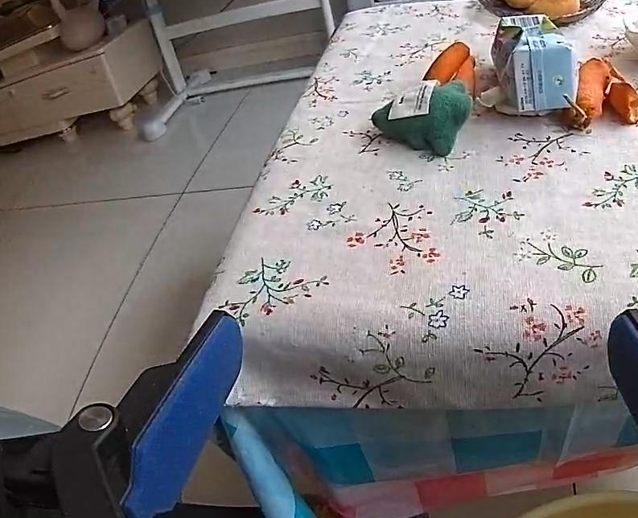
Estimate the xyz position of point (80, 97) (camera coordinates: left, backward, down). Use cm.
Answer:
(84.7, -150.7, -50.5)

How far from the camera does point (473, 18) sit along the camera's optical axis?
0.482 metres

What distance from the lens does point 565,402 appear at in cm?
21.2

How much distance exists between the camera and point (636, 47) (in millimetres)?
332

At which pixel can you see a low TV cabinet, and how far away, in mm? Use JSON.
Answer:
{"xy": [23, 85], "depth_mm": 1520}

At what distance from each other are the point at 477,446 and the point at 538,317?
11.9 cm

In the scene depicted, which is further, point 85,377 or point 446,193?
point 85,377

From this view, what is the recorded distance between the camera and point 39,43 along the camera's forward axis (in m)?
1.412

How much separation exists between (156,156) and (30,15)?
2.488ft

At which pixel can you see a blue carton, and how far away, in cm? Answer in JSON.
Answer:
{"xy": [534, 69], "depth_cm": 28.5}

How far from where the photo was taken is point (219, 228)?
1072 millimetres

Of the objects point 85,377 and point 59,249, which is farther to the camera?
point 59,249

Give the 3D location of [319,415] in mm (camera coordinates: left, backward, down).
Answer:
(2, -264, 86)

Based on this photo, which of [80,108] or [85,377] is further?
[80,108]

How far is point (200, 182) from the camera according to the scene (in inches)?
47.93

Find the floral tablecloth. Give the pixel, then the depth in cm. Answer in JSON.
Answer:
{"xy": [546, 214], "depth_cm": 24.9}

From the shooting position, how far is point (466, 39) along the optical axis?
44.6 cm

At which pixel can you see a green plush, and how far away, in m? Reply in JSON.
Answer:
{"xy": [430, 117], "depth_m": 0.311}

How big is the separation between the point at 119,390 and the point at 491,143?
2.473 ft

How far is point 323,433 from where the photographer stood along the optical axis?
0.282 m

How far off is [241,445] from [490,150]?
24.1cm
